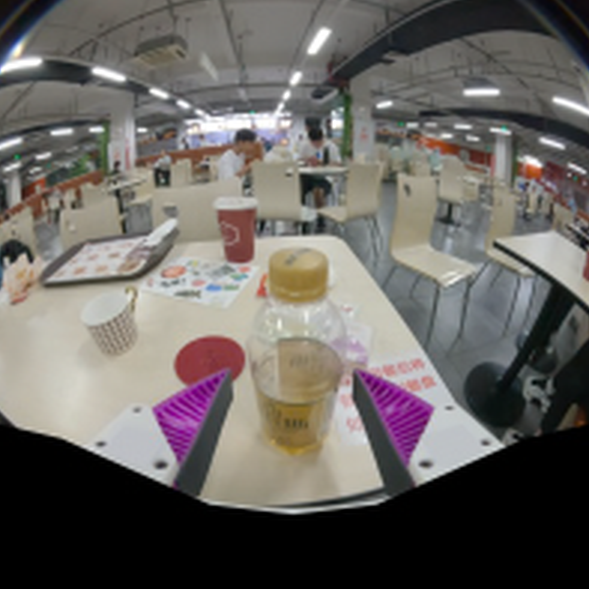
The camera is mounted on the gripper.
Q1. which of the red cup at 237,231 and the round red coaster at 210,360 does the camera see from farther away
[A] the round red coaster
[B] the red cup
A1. [B] the red cup

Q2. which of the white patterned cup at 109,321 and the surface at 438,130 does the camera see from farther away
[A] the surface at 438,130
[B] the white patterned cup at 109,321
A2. [A] the surface at 438,130

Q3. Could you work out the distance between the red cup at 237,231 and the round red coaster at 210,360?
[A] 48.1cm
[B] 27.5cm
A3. [B] 27.5cm

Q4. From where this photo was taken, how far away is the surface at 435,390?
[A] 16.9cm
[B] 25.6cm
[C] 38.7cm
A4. [B] 25.6cm

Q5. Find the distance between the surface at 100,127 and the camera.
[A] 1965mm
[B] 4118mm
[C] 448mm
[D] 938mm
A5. [B] 4118mm

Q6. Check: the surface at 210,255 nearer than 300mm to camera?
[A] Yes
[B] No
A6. [B] No

